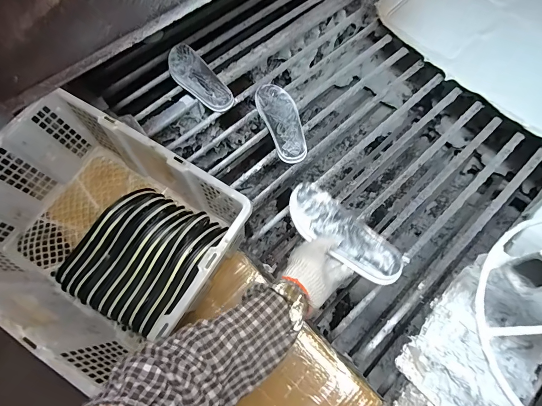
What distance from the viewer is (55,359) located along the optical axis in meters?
0.477

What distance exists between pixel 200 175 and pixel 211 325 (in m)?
0.252

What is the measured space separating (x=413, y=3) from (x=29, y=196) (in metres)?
1.115

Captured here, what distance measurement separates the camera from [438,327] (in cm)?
55.3

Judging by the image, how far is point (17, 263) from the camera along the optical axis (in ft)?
2.309

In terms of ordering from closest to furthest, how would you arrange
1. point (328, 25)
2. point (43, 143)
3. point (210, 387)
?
point (210, 387) < point (43, 143) < point (328, 25)

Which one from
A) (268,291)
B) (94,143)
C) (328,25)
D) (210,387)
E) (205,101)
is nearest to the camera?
(210,387)

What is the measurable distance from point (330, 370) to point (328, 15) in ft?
3.313

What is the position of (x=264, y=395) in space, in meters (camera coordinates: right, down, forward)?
(-0.010, 0.335, 0.573)

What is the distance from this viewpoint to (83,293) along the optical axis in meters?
0.601

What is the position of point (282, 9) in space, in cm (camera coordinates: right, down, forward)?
(3.9, -61.0, 103.0)

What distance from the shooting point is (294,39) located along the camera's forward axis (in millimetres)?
1017

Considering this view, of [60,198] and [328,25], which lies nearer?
[60,198]

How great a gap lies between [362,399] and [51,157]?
77.5 cm

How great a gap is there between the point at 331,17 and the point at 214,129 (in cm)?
52.5

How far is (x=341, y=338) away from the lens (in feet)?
3.988

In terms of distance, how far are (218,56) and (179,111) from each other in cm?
21.2

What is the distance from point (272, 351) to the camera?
1.460ft

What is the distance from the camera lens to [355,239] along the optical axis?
0.566 m

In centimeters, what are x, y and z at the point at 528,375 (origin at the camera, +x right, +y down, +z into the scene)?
(42.3, 28.2, 51.6)

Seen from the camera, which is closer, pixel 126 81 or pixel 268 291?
pixel 268 291

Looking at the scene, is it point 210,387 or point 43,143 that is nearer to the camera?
point 210,387

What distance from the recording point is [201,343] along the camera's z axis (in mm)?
405
